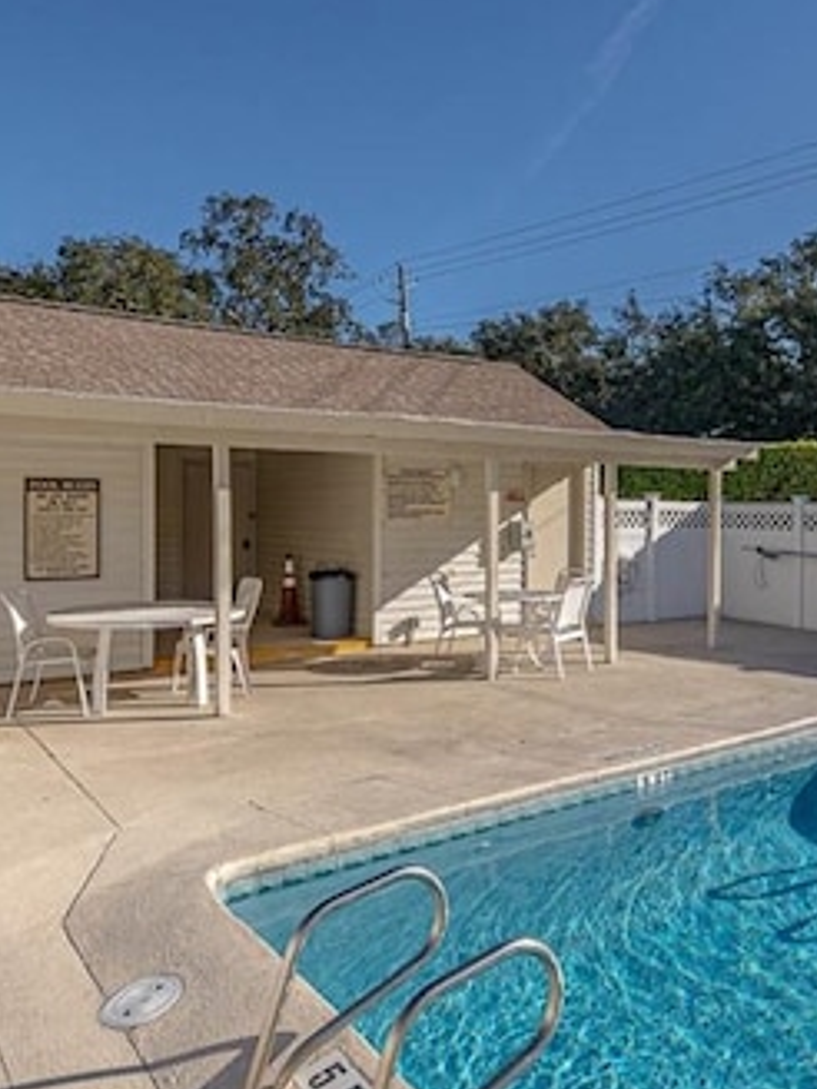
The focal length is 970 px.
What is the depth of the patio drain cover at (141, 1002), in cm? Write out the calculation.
Edge pixels: (100, 1021), (184, 984)
Real size ≈ 30.3 cm
Size in pixels = √((184 − 100)² + (1021 − 984)²) = 92 px
Distance = focal length × real size / size in pixels = 970 × 30.3 / 92 = 319.5 cm
